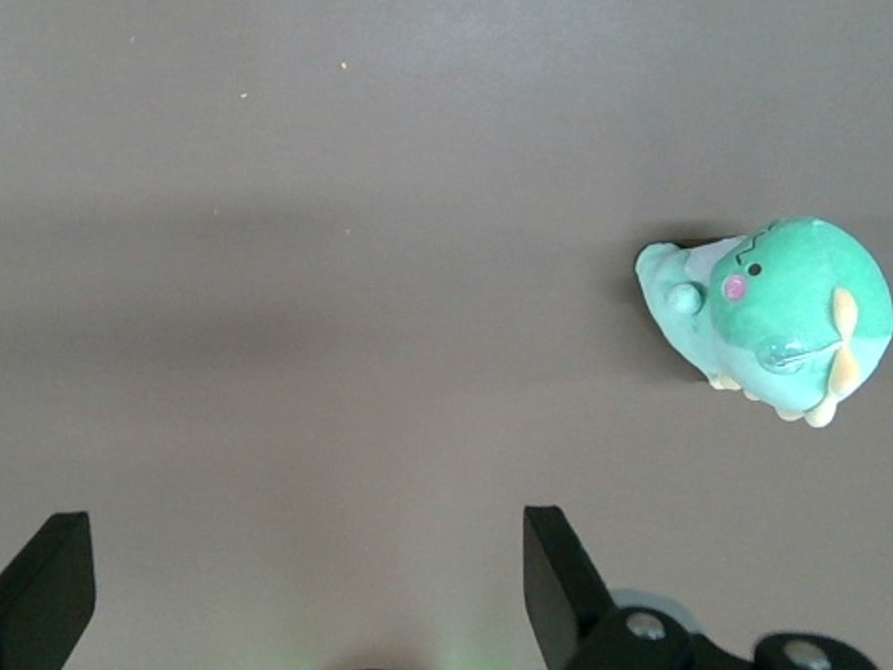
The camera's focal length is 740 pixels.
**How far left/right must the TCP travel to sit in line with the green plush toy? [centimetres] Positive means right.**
+27.2

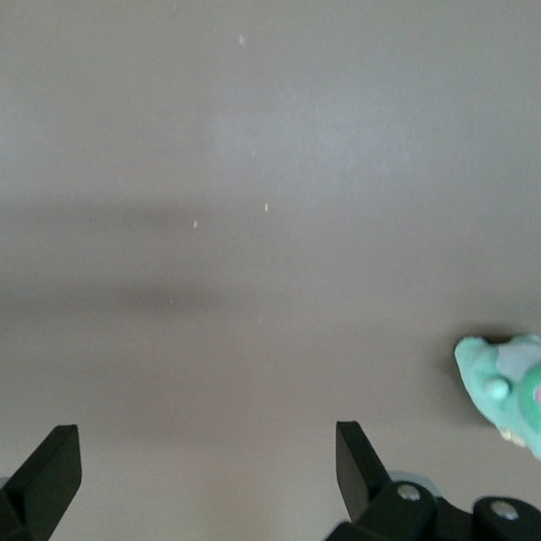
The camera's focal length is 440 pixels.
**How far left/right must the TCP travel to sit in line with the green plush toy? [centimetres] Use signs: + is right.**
+29.0

